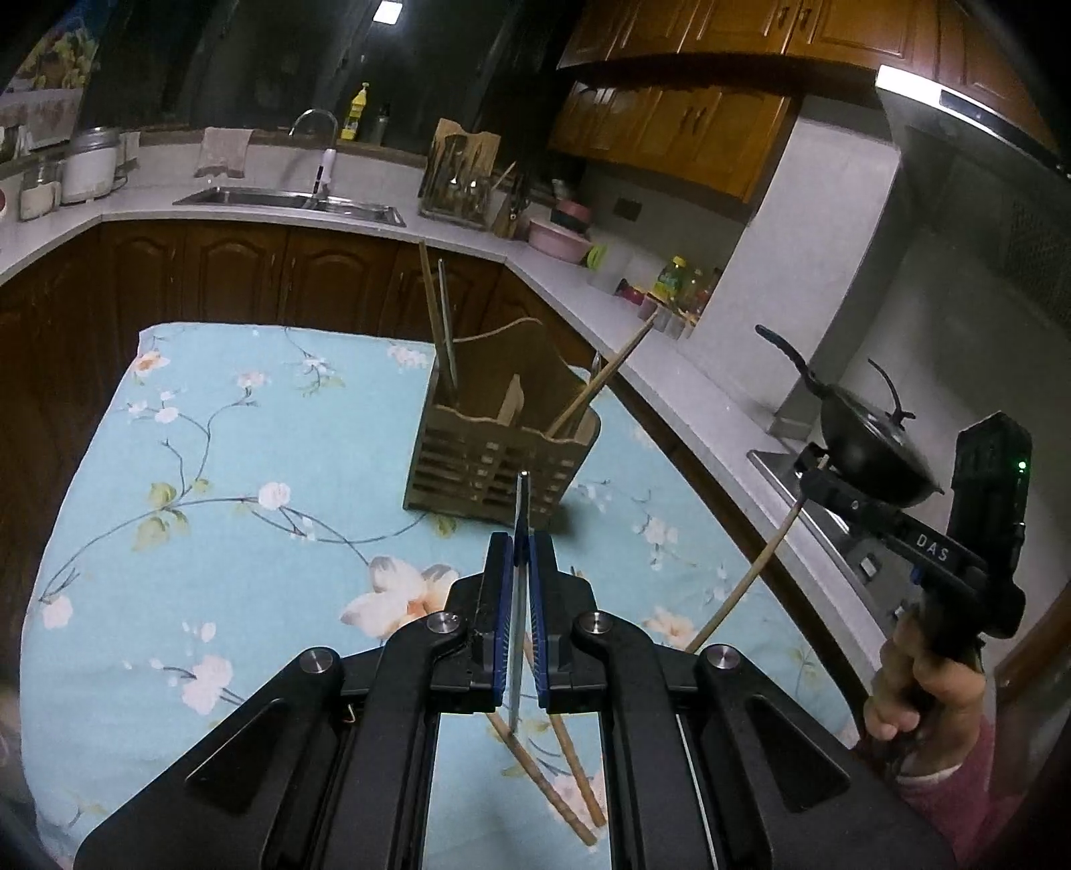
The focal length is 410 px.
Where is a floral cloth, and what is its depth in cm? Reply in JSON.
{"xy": [232, 527], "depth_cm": 27.7}
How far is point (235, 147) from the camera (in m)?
1.029
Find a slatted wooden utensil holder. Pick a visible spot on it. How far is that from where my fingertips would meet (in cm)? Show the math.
Where the fingertips would meet: pixel (515, 547), depth: about 13.1 cm
Slatted wooden utensil holder: pixel (466, 463), depth: about 35.0 cm
Ahead = object depth - fingertip depth = 35.0 - 13.1 = 21.9 cm
Right of the fingertips: about -4.1 cm
Down from the fingertips: about -1.4 cm
Total distance = sqrt(ahead^2 + right^2 + down^2) = sqrt(21.9^2 + (-4.1)^2 + (-1.4)^2) = 22.3 cm
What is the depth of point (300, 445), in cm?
38.1
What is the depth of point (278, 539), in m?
0.290
